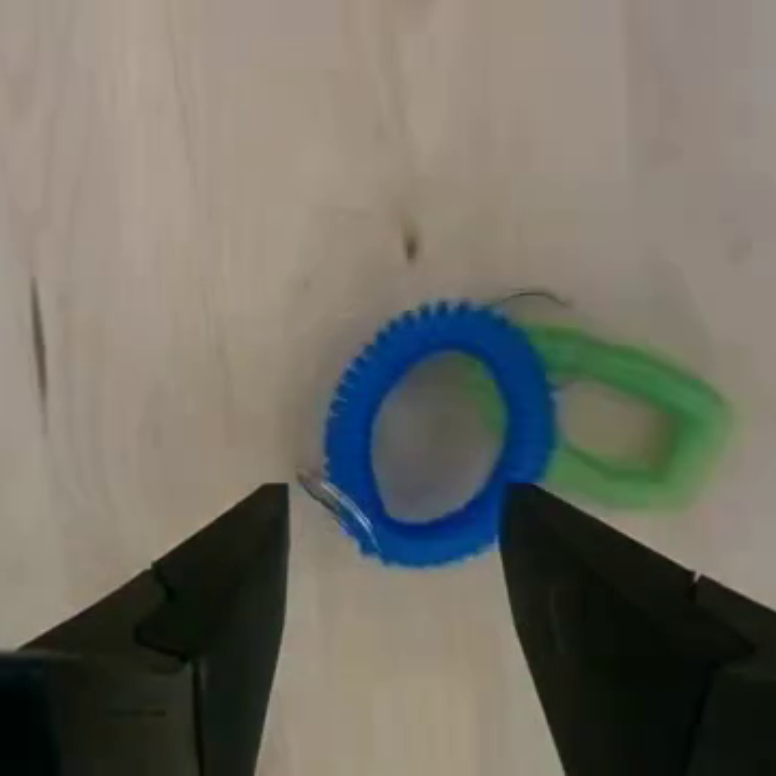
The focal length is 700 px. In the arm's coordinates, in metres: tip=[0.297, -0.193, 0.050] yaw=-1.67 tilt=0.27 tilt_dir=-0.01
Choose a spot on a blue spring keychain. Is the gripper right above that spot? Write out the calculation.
Blue spring keychain: at (438, 434)
Where the gripper would land: (363, 471)
Offset right in the picture ≈ 0.017 m
Offset up in the picture ≈ 0.007 m
Picture right, in the arm's axes = (cos(yaw), sin(yaw)) = (cos(-1.67), sin(-1.67)) = (-0.099, -0.995)
Picture up, in the arm's axes = (-sin(yaw), cos(yaw)) = (0.995, -0.099)
Move = offset right * picture right + offset up * picture up = 0.017 * (-0.099, -0.995) + 0.007 * (0.995, -0.099) = (0.005, -0.018) m
Goal = tip + move = (0.297, -0.193) + (0.005, -0.018) = (0.302, -0.211) m
Length of the move = sqrt(0.005^2 + (-0.018)^2) = 0.019 m
Lined up (within 0.02 m)? 0.019 < 0.02, so yes
